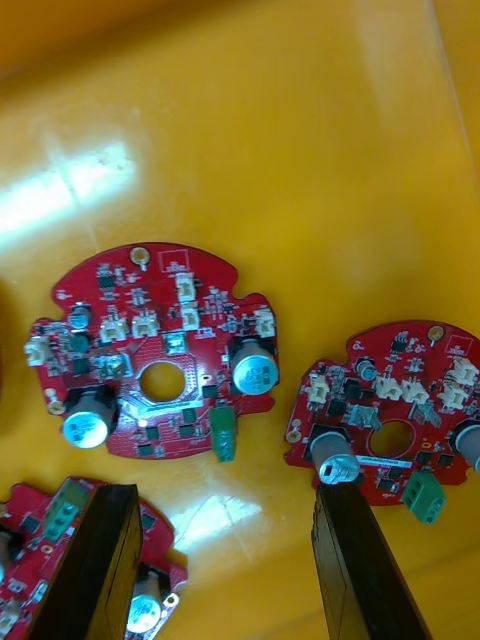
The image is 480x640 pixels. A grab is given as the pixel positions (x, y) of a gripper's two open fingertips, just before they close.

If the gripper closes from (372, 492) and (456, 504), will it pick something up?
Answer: Yes

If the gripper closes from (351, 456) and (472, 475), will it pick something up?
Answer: No

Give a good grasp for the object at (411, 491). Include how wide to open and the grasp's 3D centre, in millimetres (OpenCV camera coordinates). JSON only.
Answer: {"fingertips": [[386, 484], [450, 496]], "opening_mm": 32, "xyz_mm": [84, 80, 173]}

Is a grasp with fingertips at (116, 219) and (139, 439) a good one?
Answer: Yes

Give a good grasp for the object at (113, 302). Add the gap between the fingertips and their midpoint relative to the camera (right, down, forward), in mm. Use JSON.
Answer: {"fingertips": [[76, 223], [83, 450]], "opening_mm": 89, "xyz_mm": [-57, 13, 148]}

